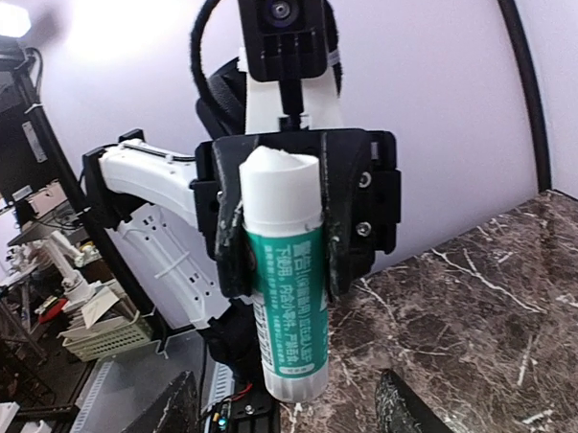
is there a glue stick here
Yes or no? Yes
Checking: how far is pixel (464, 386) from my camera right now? 34.4cm
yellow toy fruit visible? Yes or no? No
